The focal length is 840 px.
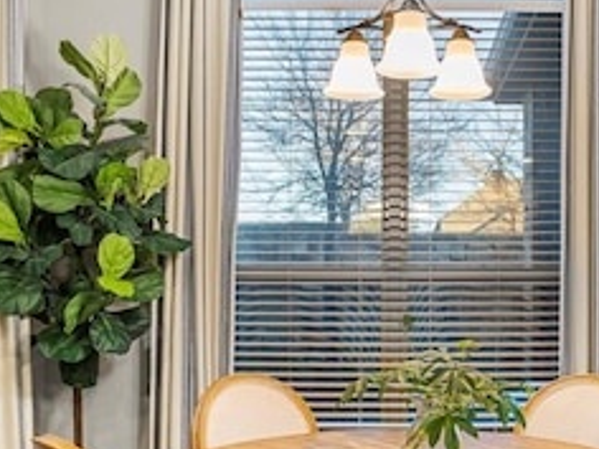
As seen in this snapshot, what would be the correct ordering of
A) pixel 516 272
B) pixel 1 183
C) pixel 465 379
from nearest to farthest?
pixel 465 379, pixel 1 183, pixel 516 272

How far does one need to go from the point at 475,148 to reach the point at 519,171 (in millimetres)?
216

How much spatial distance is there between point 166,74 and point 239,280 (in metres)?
0.92

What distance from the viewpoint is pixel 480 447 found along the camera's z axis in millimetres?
2264

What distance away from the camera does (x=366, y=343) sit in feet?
12.0

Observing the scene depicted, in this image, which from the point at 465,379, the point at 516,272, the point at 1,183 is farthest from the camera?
the point at 516,272

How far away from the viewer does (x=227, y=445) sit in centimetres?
252

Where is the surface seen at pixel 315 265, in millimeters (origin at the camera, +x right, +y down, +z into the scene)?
(84, 186, 3726)

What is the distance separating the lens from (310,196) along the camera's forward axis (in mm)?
3756

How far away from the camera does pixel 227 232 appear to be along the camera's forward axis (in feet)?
11.9

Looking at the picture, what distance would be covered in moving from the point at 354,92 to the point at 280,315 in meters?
1.72

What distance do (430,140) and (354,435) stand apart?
1.60 metres

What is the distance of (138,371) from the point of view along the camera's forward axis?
3734 millimetres

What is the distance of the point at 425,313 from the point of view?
12.0ft

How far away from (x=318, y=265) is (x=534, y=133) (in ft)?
3.66

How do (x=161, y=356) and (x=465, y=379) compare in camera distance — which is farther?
(x=161, y=356)

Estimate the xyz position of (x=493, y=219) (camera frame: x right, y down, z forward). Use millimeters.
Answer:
(864, -20, 3652)

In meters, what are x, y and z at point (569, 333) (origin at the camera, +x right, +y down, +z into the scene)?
(1.14, 0.46, 3.40)

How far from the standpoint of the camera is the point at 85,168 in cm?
314

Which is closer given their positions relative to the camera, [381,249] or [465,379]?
[465,379]

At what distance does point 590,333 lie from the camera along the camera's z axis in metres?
3.36

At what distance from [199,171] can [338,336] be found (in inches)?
36.3

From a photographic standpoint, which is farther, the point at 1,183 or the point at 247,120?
the point at 247,120
